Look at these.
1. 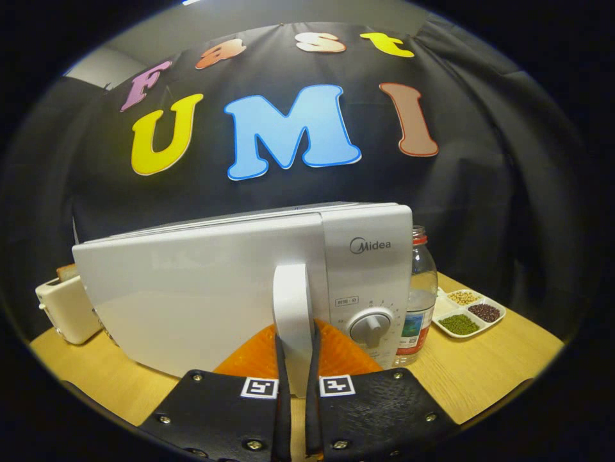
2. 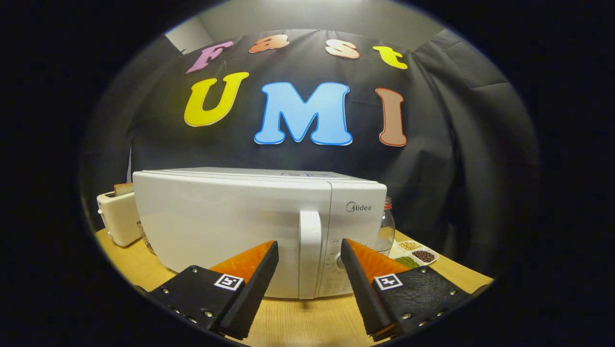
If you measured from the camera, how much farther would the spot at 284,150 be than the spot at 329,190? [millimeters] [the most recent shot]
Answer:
approximately 352 mm
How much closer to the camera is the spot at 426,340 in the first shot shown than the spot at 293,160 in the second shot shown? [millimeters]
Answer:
273 mm
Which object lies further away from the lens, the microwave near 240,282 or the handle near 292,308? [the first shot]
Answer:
the microwave
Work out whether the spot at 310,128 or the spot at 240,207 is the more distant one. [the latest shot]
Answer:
the spot at 310,128
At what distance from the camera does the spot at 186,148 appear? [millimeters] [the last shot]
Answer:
approximately 484 mm
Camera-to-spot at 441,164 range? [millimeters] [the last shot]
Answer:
approximately 511 mm
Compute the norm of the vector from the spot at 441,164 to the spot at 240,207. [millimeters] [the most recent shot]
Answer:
approximately 741 mm
